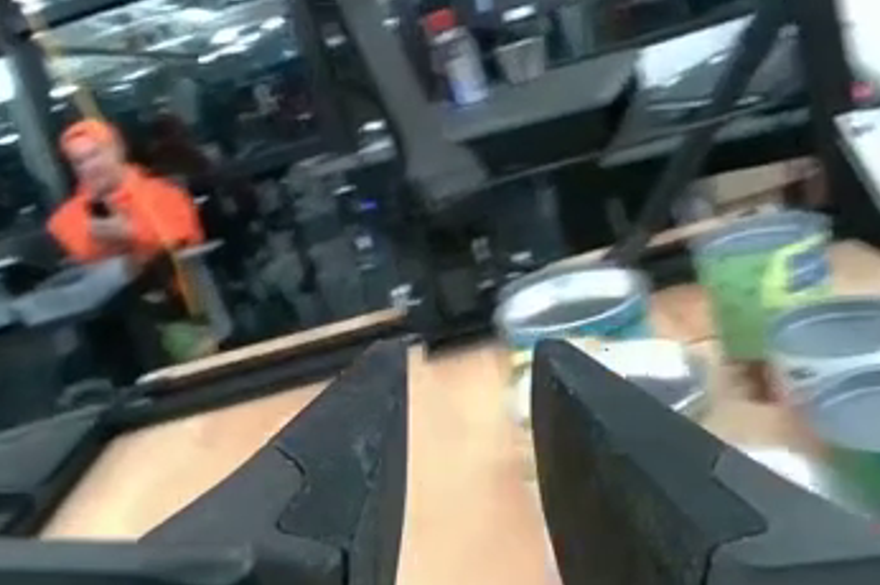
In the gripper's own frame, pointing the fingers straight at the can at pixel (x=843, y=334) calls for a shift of 19 centimeters right and 12 centimeters down.
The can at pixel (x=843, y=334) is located 32 centimeters from the end effector's fingertips.
